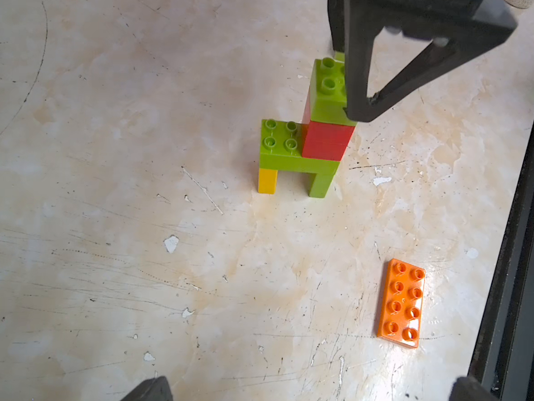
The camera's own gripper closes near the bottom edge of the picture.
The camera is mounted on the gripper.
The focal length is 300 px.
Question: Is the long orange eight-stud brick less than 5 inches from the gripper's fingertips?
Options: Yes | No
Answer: No

